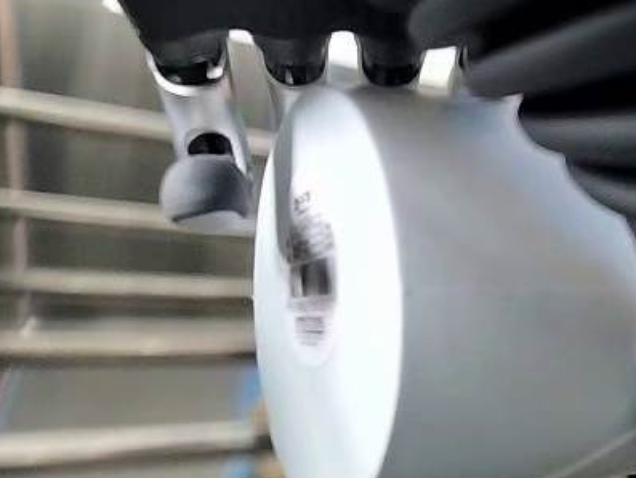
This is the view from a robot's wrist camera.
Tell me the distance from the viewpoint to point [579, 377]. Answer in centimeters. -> Point [579, 377] has a depth from the camera of 8.0 centimeters.
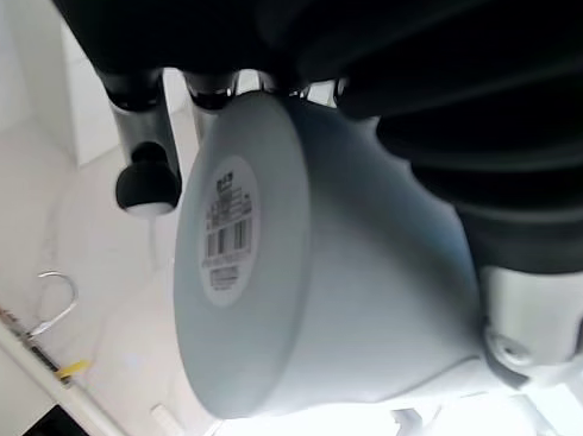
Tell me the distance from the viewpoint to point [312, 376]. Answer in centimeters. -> Point [312, 376] has a depth from the camera of 7.3 centimeters.
